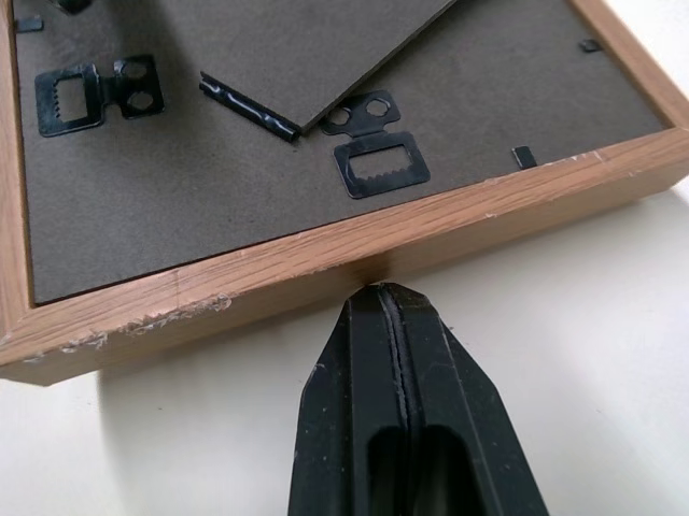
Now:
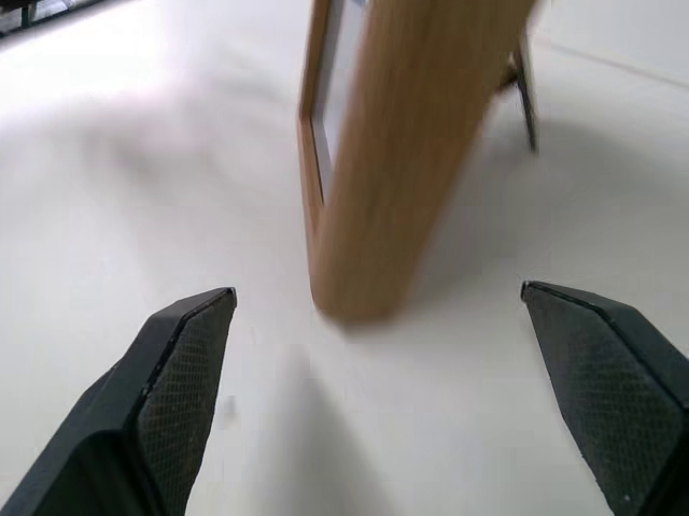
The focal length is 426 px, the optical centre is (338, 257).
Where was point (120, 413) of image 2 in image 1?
on the gripper
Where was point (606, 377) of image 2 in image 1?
on the gripper
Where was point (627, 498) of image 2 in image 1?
on the gripper
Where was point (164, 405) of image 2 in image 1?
on the gripper
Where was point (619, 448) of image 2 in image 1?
on the gripper
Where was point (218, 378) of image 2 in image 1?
on the gripper
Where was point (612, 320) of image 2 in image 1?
on the gripper
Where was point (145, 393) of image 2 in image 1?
on the gripper
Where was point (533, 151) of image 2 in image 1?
out of view
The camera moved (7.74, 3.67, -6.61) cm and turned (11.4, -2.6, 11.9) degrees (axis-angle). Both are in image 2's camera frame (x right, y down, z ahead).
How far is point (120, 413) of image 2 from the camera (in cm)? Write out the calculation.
Match in image 1: it moves with the camera, so can't triangulate
Depth by eye ≈ 5.8 cm
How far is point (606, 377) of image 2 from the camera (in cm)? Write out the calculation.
Match in image 1: it moves with the camera, so can't triangulate
Depth by eye ≈ 7.2 cm
